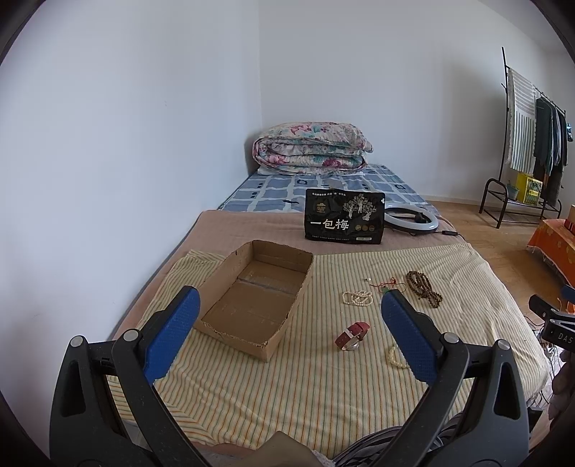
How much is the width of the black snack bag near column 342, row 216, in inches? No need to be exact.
6 in
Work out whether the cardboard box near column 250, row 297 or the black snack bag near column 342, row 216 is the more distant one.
the black snack bag
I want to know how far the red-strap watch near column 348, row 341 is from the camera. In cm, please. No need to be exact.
31 cm
